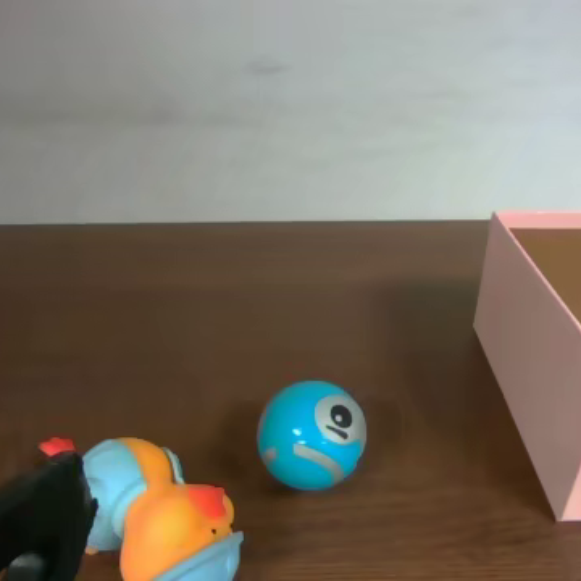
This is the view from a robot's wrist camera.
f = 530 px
Sideways move to line up with the blue ball, please.
Answer:
left 1.5 cm
In this picture, how far from the camera is the blue ball?
Answer:
26.2 cm
